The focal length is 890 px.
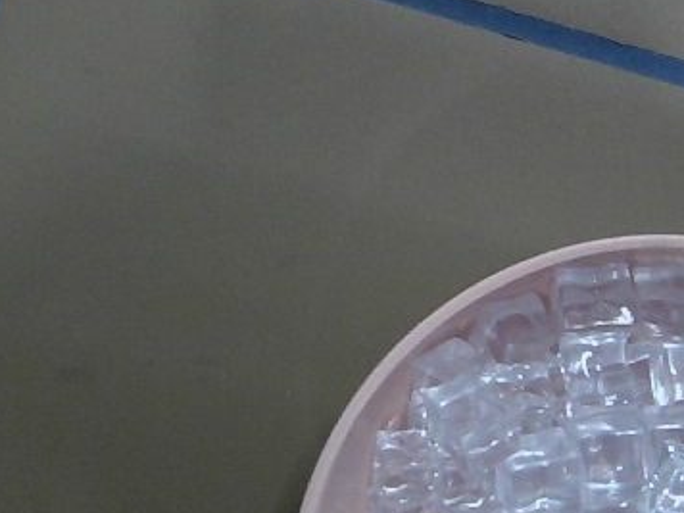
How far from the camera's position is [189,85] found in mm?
339

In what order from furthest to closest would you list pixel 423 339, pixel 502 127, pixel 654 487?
pixel 502 127 → pixel 654 487 → pixel 423 339

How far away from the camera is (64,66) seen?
340 millimetres

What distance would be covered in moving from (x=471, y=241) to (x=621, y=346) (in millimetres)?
79

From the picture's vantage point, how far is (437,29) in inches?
13.06

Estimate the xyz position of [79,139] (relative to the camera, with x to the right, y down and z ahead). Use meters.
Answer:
(-0.098, -0.045, 0.343)

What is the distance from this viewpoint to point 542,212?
33.7cm

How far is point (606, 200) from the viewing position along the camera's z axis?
33.5 cm

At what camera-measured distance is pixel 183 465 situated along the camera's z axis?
35.4cm

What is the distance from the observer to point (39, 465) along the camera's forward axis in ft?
1.171

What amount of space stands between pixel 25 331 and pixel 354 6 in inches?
6.88

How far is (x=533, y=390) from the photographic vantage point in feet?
0.946

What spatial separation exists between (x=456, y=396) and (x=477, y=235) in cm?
7.4

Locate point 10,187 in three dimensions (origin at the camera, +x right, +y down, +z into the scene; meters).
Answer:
(-0.124, -0.027, 0.346)

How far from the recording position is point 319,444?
1.149ft

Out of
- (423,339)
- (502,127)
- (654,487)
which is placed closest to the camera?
(423,339)

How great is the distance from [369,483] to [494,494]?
0.136ft

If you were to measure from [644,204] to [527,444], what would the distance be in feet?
0.358

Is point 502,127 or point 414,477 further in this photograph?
point 502,127

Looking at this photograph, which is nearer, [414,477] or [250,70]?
[414,477]

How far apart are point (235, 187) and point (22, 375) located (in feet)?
0.353

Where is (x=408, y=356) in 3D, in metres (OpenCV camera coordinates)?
(0.019, 0.028, 0.250)

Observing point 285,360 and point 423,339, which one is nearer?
point 423,339
